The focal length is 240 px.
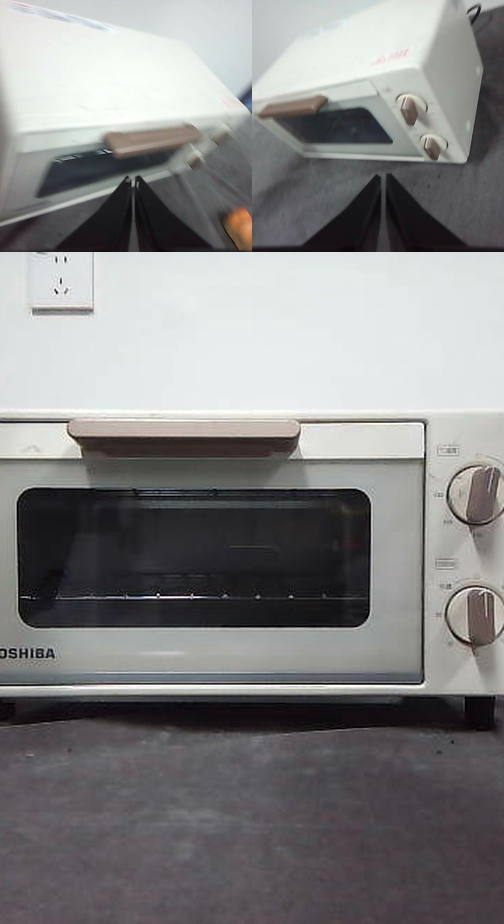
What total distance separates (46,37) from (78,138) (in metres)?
0.132

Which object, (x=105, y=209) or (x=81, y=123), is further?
(x=81, y=123)

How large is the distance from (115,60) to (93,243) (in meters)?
0.261

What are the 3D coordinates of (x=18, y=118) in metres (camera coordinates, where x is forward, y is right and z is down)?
(0.179, -0.079, -0.005)

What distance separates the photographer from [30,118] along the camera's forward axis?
0.600 feet

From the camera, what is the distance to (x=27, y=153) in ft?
0.657

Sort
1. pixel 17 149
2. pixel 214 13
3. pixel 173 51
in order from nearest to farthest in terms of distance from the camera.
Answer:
pixel 17 149, pixel 173 51, pixel 214 13

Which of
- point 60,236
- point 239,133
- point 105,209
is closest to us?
point 105,209

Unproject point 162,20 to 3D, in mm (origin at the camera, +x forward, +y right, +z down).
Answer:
(805, 123, -358)

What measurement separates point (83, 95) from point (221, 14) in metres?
0.904

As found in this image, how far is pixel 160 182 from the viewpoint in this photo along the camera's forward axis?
1.576 feet

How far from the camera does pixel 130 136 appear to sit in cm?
23.8

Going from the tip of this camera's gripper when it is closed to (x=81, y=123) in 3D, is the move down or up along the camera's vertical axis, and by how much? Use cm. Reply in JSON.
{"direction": "up", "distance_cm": 3.2}

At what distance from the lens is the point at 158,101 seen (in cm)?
28.2

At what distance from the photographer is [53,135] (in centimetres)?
19.6

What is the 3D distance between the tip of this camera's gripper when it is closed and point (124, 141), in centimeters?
10.7

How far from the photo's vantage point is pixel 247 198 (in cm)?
56.4

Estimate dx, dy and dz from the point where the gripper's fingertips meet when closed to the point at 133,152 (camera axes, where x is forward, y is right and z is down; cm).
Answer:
(10.4, 0.2, -0.4)

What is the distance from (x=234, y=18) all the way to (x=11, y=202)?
41.42 inches

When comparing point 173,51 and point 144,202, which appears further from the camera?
point 173,51

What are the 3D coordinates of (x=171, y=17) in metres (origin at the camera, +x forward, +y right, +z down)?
(0.815, 0.157, -0.373)

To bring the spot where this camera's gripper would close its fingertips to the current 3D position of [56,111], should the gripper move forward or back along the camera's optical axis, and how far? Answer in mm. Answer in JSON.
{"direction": "forward", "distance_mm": 76}

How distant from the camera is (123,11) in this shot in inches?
28.07

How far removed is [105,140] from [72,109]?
0.044 metres

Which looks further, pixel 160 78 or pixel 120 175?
pixel 120 175

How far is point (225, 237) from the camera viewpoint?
457 millimetres
